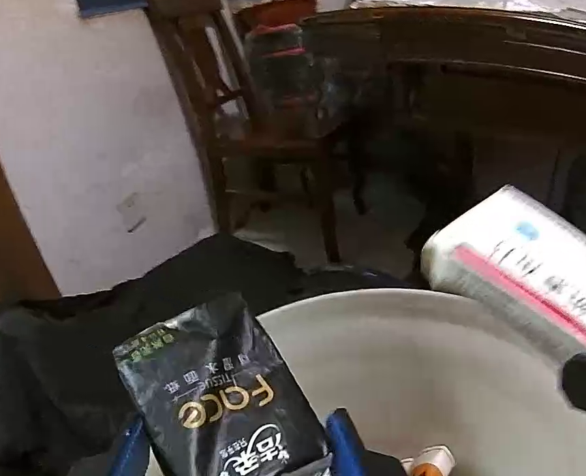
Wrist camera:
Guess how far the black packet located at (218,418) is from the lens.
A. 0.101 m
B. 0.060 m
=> A. 0.101 m
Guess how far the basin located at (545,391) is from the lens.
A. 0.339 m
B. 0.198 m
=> B. 0.198 m
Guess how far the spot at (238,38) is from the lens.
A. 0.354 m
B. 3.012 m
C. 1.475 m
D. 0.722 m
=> C. 1.475 m
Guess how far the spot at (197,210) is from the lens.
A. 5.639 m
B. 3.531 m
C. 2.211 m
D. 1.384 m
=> D. 1.384 m
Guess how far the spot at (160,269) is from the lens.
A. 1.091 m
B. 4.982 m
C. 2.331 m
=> A. 1.091 m
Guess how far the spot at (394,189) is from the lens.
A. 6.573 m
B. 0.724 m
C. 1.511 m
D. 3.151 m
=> C. 1.511 m
